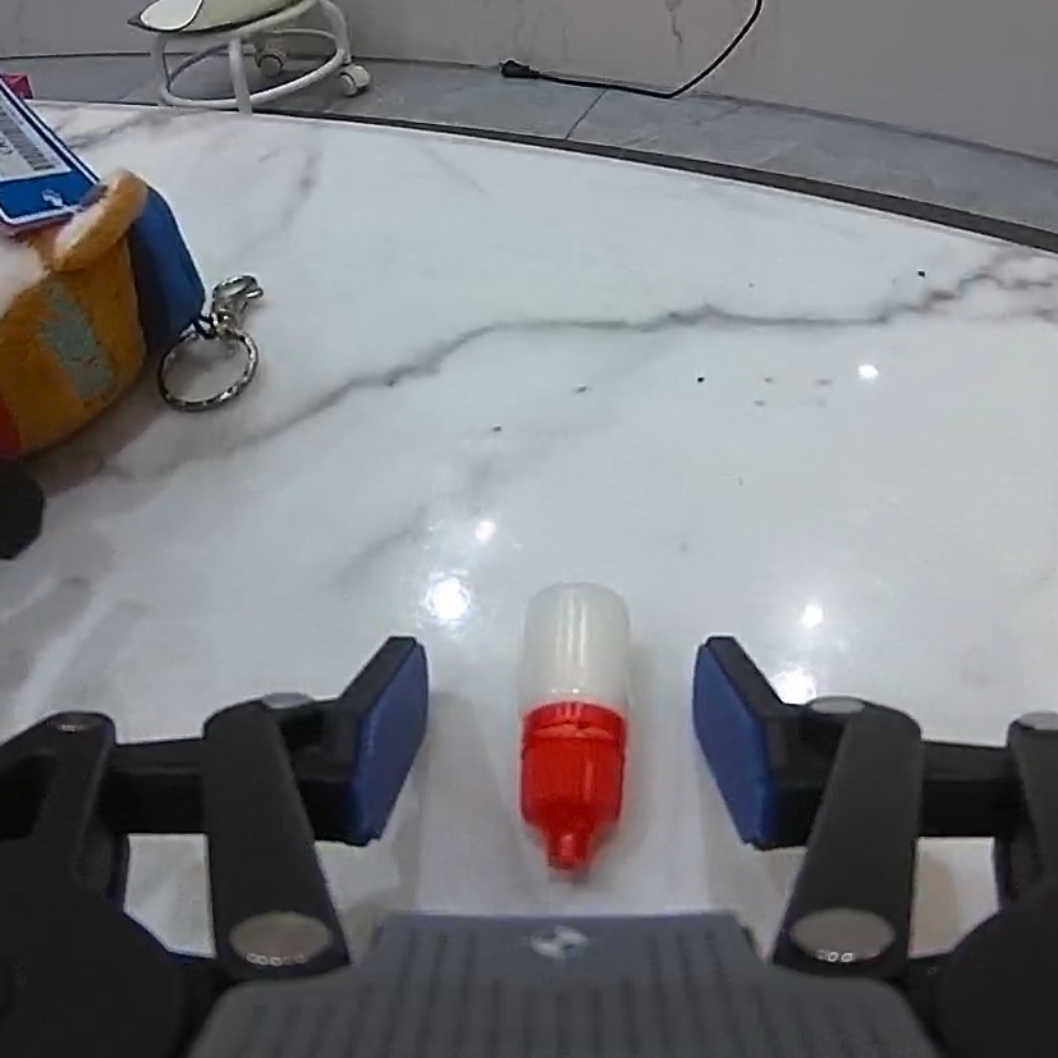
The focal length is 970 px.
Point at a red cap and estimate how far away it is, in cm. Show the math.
Location: (569, 793)
Edges: (521, 783), (622, 788)
Apparent span = sqrt((622 - 521)^2 + (788 - 783)^2) = 101 px
Actual span ≈ 1.6 cm
Distance = focal length * actual span / apparent span = 970 * 1.6 / 101 = 15.4 cm
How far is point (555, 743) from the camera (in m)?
0.147
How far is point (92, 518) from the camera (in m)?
0.205
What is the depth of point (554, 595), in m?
0.171
